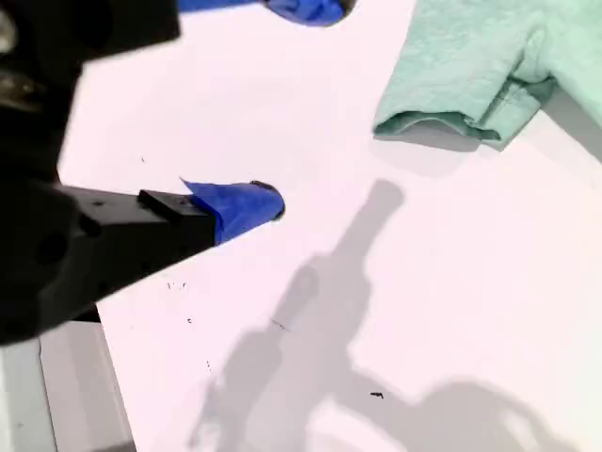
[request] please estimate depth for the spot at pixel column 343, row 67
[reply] 0.210 m.
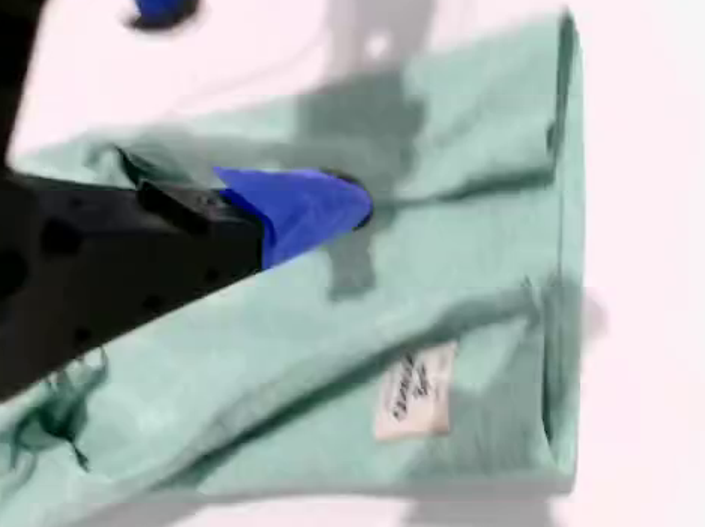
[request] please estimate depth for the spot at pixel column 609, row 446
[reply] 0.136 m.
